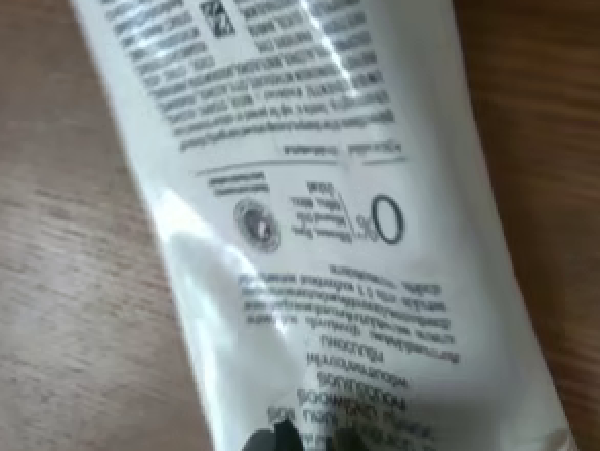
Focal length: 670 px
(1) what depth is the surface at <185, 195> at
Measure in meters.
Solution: That's 0.129 m.
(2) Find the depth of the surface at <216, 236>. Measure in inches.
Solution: Close to 5.0 in.
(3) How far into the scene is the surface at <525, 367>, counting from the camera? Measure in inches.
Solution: Approximately 4.3 in.
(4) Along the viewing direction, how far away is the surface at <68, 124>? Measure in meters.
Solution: Close to 0.143 m.
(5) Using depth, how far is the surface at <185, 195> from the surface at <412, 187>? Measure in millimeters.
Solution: I'd say 48 mm.
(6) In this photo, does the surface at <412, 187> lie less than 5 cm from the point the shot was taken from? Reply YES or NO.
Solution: NO
